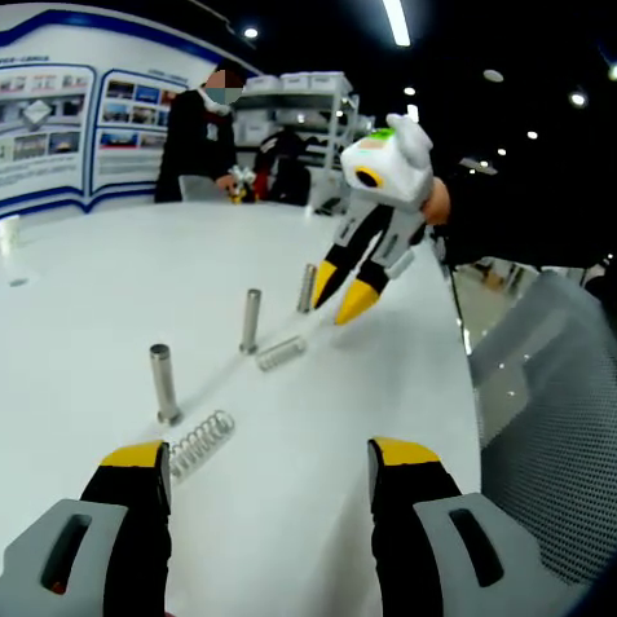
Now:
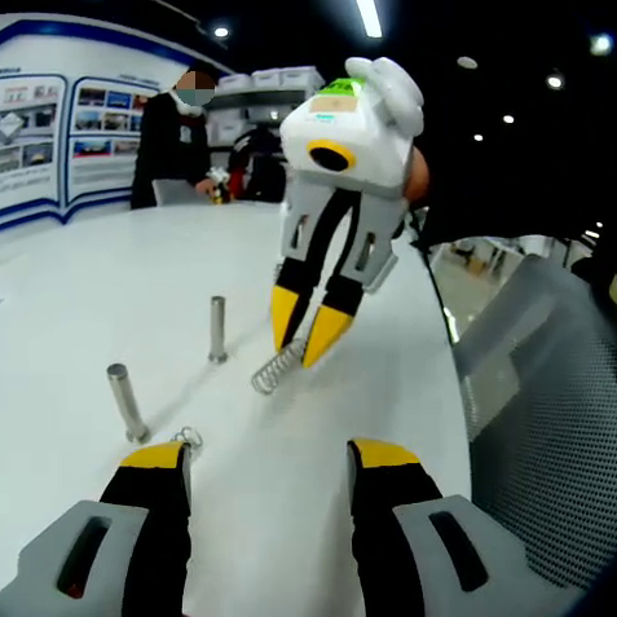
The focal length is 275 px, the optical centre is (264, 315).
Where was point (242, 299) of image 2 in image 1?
[271, 296]
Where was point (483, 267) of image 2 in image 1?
[500, 282]
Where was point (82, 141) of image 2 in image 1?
[109, 133]
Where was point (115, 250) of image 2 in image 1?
[143, 241]
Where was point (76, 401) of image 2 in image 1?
[107, 381]
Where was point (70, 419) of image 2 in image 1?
[99, 398]
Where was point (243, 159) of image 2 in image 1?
[269, 160]
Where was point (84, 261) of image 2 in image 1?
[112, 249]
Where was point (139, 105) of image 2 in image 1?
[167, 100]
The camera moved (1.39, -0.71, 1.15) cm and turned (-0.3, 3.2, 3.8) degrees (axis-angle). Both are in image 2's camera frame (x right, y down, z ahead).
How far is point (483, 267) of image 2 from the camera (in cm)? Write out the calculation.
Same point in image 1: (500, 282)
Lens distortion: too large to triangulate
Depth by eye ≈ 337.7 cm
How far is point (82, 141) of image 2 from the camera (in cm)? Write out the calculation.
Same point in image 1: (109, 133)
Lens distortion: too large to triangulate
Depth by eye ≈ 148.6 cm
